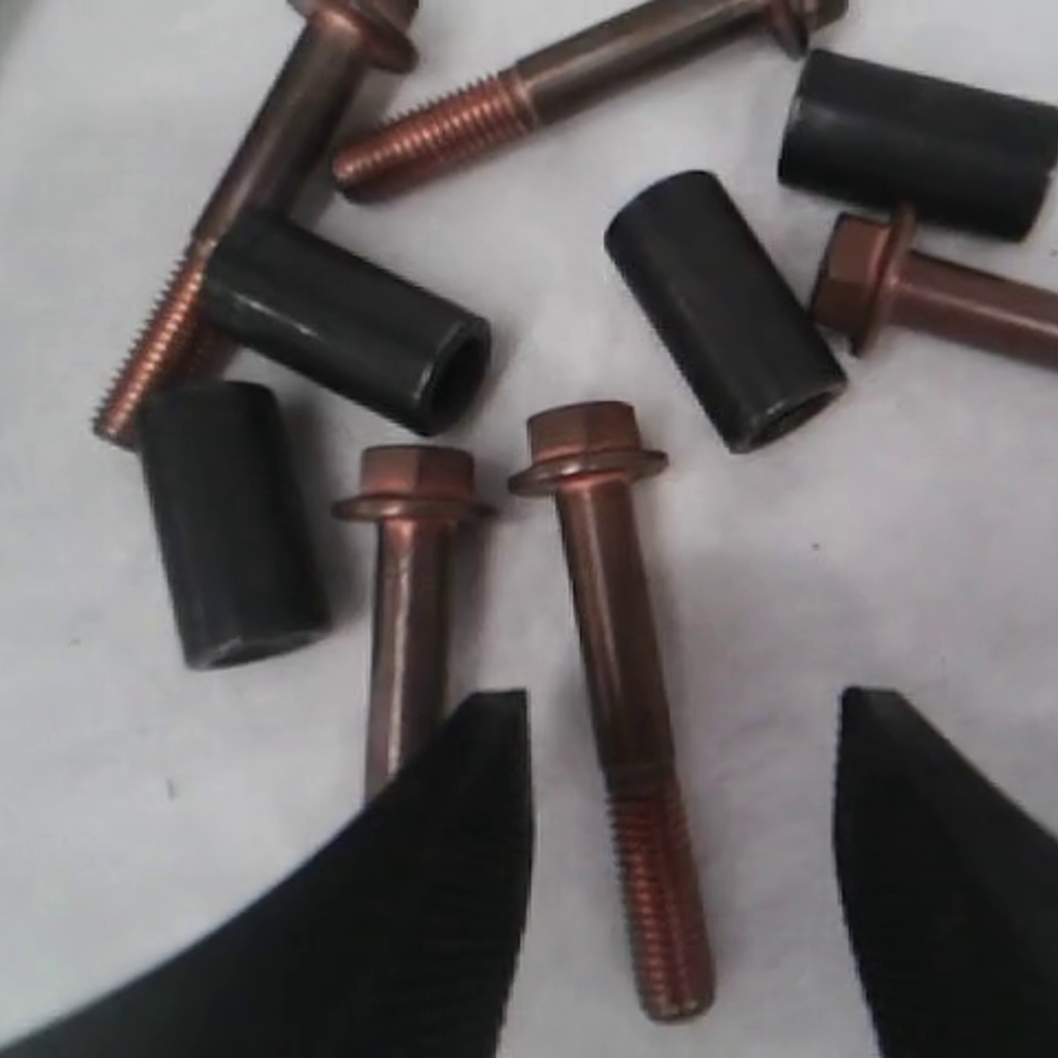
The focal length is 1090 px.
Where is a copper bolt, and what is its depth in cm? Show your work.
Pixel: (589, 457)
Edges: (583, 407), (635, 971)
Apparent size = sqrt((635 - 583)^2 + (971 - 407)^2) = 566 px
Real size ≈ 7.1 cm
Distance from the camera = focal length * real size / apparent size = 1090 * 7.1 / 566 = 13.7 cm
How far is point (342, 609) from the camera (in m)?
0.150
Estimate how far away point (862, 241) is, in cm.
13.9
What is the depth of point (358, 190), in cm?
15.4
